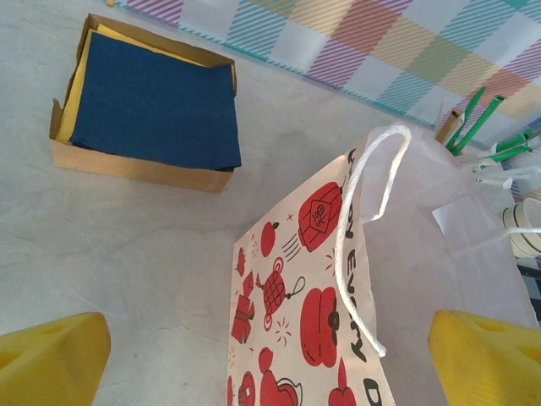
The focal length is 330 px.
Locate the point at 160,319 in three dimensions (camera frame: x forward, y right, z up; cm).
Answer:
(36.8, -11.7, -12.8)

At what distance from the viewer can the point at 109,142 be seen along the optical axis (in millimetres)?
382

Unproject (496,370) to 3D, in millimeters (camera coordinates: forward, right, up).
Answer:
(68, 48, -34)

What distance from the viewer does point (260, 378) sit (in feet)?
0.948

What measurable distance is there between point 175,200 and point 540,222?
55.2cm

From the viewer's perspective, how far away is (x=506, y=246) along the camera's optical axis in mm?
249

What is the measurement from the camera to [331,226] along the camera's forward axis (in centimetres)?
25.6

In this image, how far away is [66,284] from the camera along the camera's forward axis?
13.59 inches

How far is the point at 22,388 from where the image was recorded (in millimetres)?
62

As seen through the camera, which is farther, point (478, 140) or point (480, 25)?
point (478, 140)

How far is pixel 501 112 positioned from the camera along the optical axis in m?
0.769

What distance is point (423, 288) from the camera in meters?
0.306

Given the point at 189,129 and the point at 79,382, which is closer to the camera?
the point at 79,382

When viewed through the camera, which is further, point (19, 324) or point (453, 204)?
point (19, 324)

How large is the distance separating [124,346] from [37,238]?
14.8cm

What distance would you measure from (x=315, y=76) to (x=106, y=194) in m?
0.484

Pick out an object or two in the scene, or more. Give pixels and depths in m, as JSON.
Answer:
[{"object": "red bag", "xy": [313, 326], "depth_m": 0.250}]

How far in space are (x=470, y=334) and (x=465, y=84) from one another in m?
0.784
